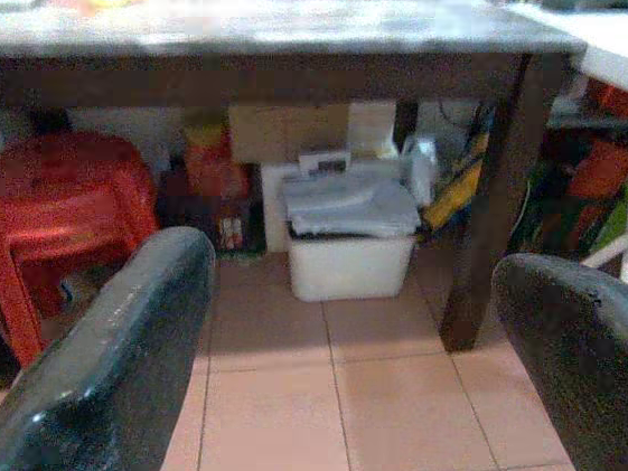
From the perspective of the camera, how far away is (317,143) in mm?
1183

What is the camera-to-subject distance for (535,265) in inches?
3.59

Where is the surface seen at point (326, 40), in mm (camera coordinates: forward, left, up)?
(574, -16, 248)

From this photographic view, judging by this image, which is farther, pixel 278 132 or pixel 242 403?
pixel 278 132

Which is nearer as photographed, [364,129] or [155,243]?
[155,243]

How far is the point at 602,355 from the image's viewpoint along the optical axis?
0.068m

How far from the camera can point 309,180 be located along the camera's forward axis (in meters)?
1.146

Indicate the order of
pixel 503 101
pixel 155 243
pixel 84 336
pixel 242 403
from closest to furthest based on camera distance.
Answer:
pixel 84 336 → pixel 155 243 → pixel 503 101 → pixel 242 403

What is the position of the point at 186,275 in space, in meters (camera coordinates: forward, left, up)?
(0.083, 0.023, -0.007)

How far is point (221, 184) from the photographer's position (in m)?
1.233

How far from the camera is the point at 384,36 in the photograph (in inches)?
22.88

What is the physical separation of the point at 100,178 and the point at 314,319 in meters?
0.577

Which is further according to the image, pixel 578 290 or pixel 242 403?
pixel 242 403

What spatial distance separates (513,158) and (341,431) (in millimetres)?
604

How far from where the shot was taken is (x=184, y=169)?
4.201ft

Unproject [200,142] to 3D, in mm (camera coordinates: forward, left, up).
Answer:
(1194, 293, 242)

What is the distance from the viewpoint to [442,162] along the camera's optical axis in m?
1.271

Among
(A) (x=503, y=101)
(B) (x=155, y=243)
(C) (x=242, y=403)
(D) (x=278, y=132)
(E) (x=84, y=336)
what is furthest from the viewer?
(D) (x=278, y=132)

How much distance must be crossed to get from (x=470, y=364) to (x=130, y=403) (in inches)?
41.68

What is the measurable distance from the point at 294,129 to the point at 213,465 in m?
0.769

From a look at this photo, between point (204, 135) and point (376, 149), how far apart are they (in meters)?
0.458

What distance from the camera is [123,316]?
67 mm

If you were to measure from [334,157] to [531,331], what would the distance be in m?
1.071
